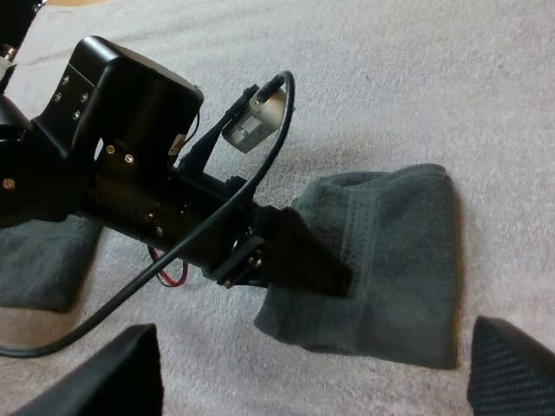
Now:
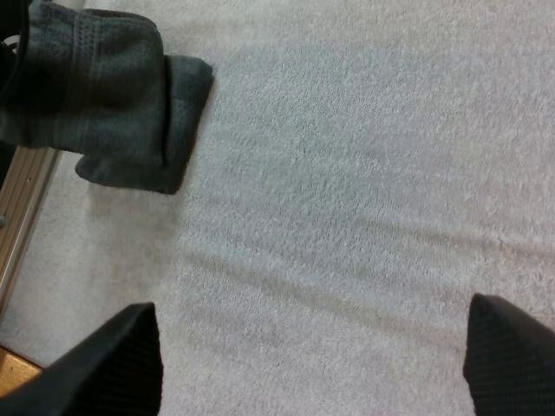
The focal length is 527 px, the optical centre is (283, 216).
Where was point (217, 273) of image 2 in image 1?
hidden
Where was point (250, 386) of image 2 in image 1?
out of view
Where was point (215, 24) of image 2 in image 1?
hidden
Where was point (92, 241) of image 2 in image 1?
out of view
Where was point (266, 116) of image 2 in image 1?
hidden
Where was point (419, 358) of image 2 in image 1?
out of view
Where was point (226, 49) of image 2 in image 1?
hidden
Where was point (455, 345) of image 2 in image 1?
out of view
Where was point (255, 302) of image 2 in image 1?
out of view
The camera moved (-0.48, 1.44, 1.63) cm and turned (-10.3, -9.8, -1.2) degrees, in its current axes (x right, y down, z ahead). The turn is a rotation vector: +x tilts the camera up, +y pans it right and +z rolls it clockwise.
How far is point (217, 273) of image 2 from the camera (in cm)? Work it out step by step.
Match in image 1: hidden, so can't triangulate
Depth by eye ≈ 46.9 cm
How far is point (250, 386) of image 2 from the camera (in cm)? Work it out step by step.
Match in image 1: out of view, so can't triangulate
Depth by eye ≈ 42.1 cm
